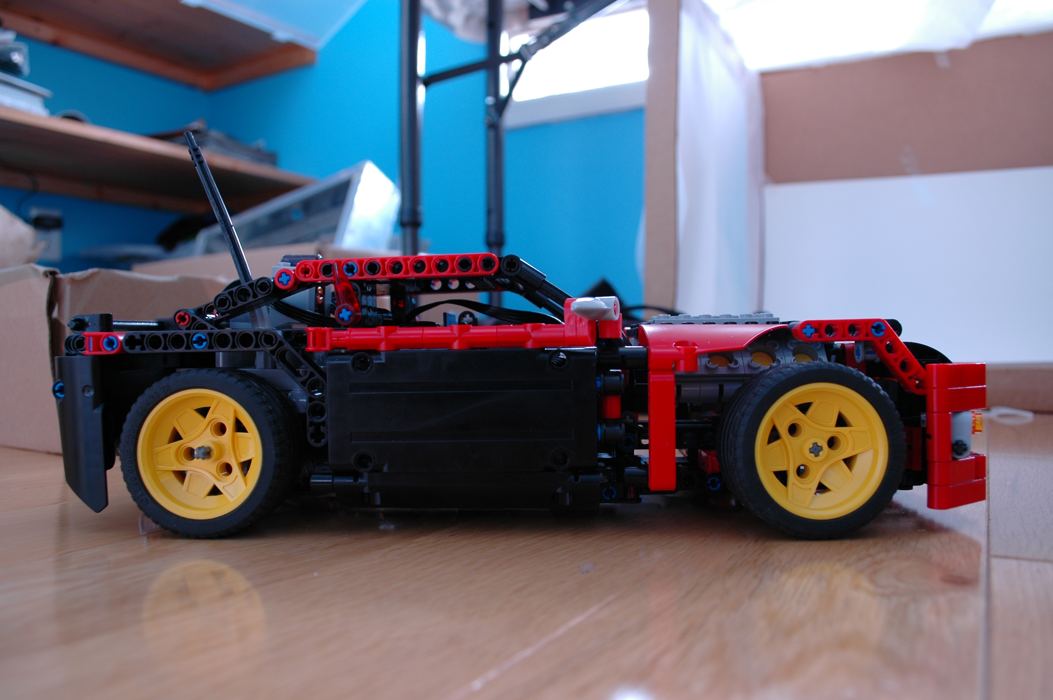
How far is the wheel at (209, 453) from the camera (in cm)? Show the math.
Edge pixels: (119, 451), (299, 451)
True span ≈ 6.2 cm
Span in the image = 299 − 119 = 180 px
Focal length ≈ 790 px
Distance from the camera = focal length × true span ÷ span in the image = 790 × 6.2 ÷ 180 = 27.2 cm
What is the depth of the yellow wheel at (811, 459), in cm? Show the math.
Edge pixels: (718, 449), (906, 449)
True span ≈ 6.2 cm
Span in the image = 906 − 718 = 188 px
Distance from the camera = focal length × true span ÷ span in the image = 790 × 6.2 ÷ 188 = 26.1 cm
